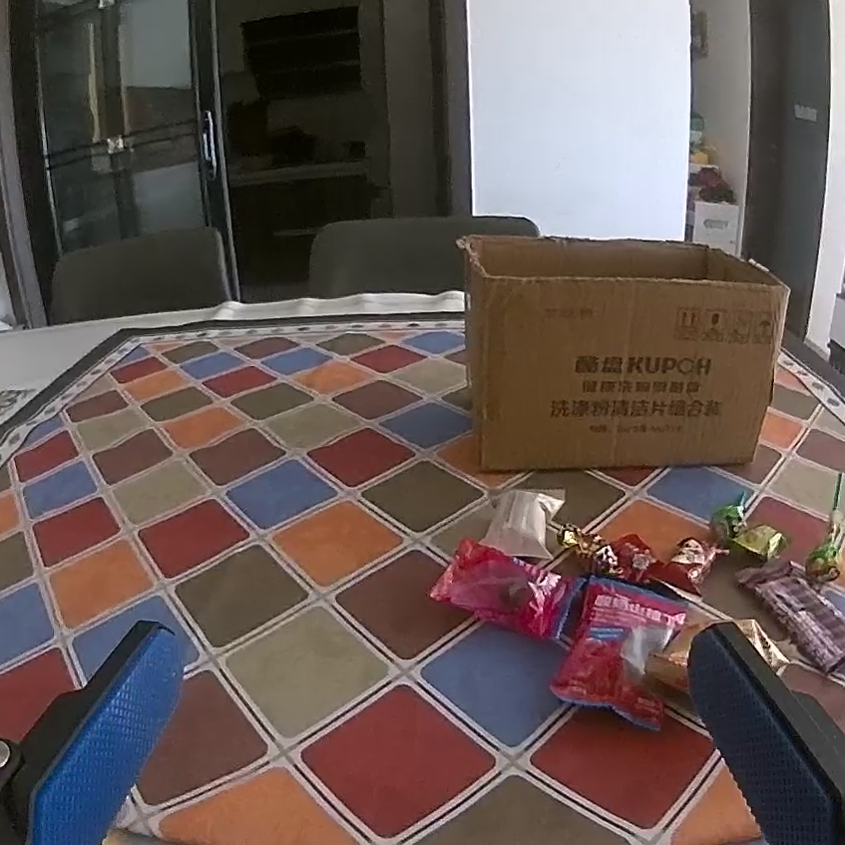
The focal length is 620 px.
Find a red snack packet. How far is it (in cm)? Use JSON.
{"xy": [517, 595], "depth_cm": 31.5}
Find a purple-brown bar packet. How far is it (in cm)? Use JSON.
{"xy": [804, 613], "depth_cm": 30.2}
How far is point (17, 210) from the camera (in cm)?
158.7
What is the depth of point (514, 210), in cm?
153.8
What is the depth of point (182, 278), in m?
1.005
